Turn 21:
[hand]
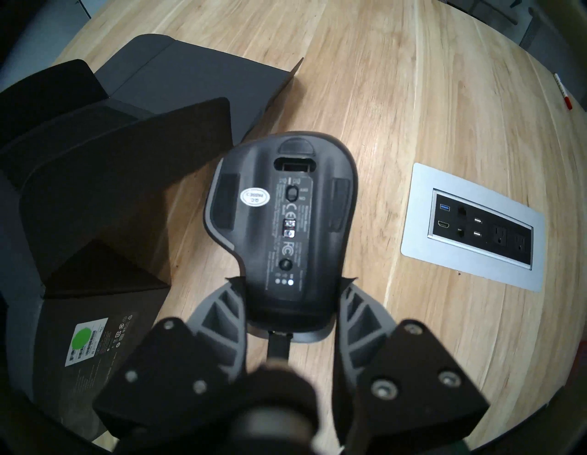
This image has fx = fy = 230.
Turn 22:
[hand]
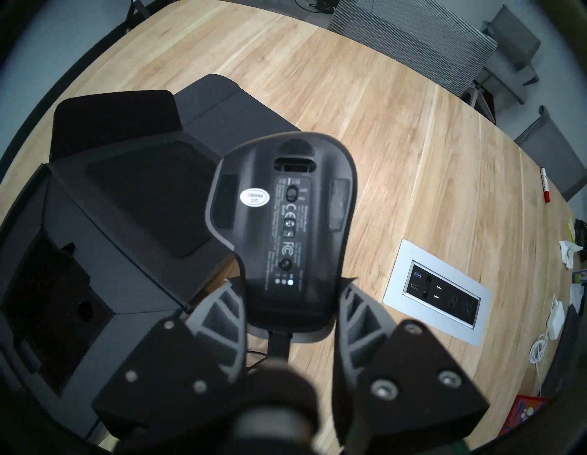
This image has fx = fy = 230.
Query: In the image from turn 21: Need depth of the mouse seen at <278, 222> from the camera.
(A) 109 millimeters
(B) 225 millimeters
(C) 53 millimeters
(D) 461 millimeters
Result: (A) 109 millimeters
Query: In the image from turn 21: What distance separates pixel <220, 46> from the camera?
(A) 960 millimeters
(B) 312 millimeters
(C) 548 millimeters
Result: (B) 312 millimeters
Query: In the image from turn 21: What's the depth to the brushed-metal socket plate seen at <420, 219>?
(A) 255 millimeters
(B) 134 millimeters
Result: (A) 255 millimeters
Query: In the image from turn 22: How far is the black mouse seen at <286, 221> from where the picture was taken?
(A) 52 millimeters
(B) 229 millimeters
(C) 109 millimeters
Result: (C) 109 millimeters
